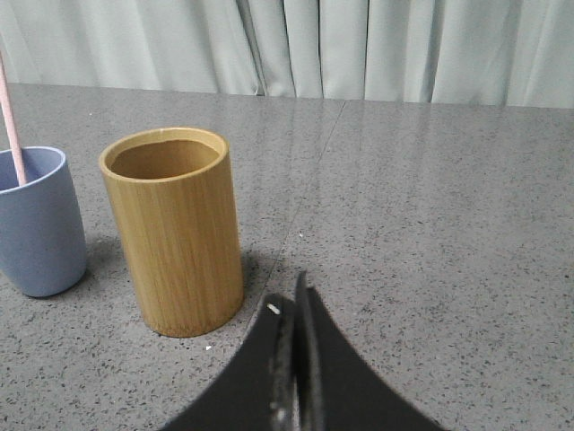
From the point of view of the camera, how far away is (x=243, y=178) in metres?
0.53

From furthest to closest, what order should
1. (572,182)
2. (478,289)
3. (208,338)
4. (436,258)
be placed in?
(572,182), (436,258), (478,289), (208,338)

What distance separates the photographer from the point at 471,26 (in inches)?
25.95

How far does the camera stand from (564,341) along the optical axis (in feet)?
1.00

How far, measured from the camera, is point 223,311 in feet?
1.06

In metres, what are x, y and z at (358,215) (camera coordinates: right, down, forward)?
(0.076, 0.010, 0.451)

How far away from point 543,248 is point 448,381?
0.597 ft

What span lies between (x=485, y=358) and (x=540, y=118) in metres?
0.49

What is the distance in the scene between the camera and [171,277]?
29.1 centimetres

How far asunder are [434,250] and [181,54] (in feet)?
1.95

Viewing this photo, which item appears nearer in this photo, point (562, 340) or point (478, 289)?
point (562, 340)

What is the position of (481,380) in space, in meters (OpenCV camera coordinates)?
(0.125, 0.111, 0.282)

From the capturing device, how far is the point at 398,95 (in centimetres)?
73.9

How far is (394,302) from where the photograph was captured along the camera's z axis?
34.3cm

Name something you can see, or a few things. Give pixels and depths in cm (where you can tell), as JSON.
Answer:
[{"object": "cup", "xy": [36, 225], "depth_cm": 32.4}, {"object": "chopstick", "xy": [11, 126]}]

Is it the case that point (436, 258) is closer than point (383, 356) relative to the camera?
No

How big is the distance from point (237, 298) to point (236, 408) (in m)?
0.27

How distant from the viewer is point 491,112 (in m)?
0.68
